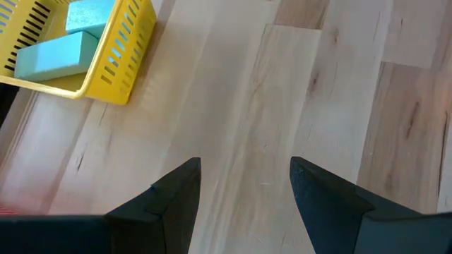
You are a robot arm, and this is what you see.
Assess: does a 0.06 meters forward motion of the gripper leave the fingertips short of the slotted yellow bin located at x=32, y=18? Yep.
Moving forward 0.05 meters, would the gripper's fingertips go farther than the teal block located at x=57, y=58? Nope.
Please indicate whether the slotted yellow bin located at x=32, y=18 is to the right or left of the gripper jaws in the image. Left.
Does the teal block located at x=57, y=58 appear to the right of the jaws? Nope.
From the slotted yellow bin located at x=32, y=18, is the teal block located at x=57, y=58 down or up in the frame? Down.
